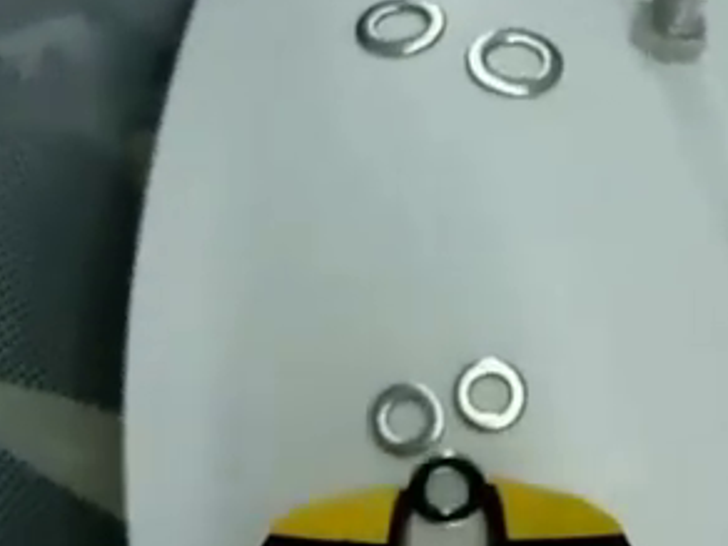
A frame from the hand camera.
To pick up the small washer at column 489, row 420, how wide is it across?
Roughly 1.8 centimeters
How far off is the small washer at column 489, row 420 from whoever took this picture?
Roughly 13.1 centimeters
